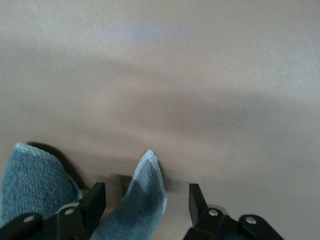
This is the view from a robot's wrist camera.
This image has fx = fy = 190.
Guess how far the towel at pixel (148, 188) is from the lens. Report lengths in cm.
Roughly 15.8 cm
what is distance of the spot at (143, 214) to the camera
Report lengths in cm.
Roughly 15.4 cm
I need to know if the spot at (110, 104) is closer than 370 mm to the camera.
Yes
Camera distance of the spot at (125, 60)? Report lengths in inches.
Roughly 5.7 in
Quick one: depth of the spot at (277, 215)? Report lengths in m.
Roughly 0.180 m
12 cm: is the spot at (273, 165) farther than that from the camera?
Yes
